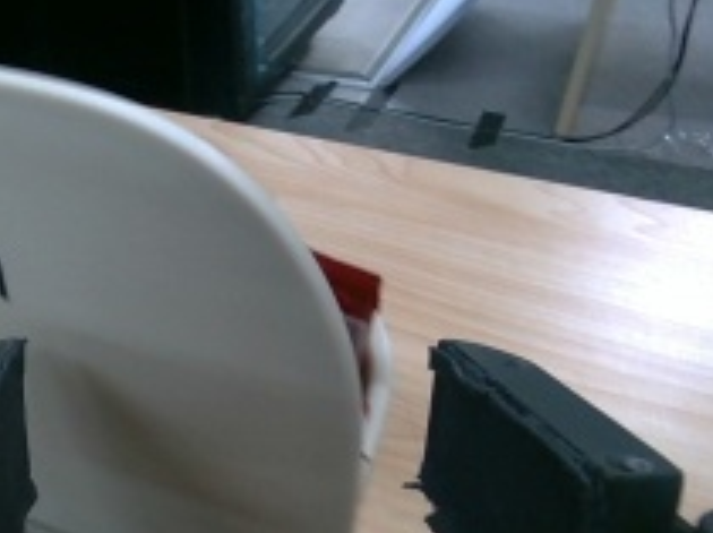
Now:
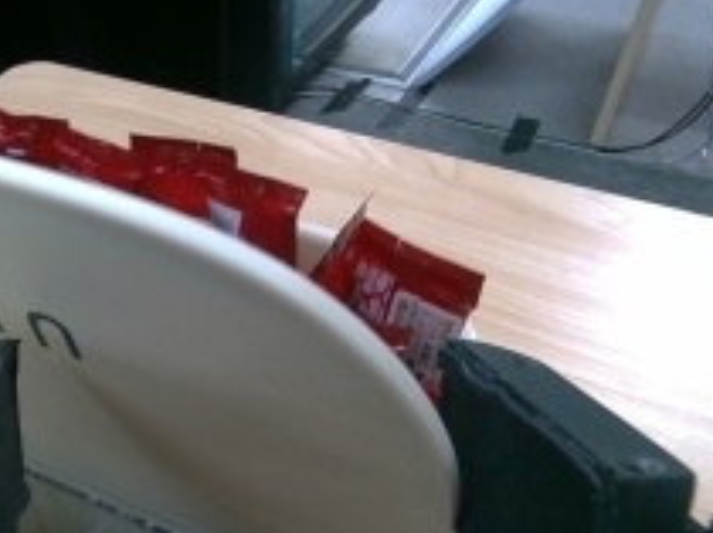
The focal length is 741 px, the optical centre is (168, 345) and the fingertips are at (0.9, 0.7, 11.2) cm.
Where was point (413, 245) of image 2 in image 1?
[331, 254]
